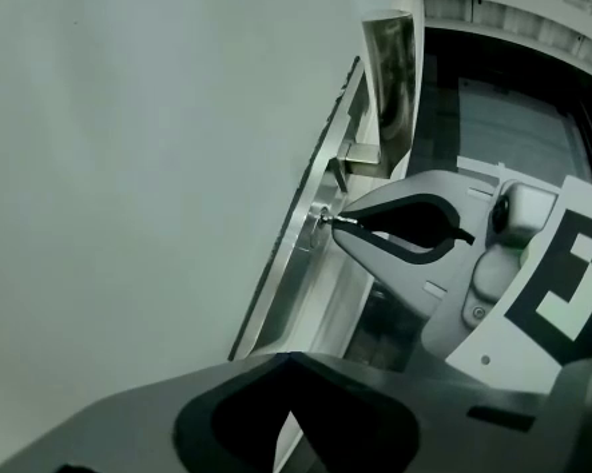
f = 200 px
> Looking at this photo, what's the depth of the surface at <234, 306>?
12.4 centimetres
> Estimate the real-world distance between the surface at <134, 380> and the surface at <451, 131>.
97.2 centimetres
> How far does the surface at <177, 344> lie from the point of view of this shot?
8.8 centimetres
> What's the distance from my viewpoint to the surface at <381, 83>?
9.8 centimetres
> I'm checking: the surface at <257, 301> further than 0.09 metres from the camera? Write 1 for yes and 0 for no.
1
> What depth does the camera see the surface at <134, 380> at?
6.6 centimetres
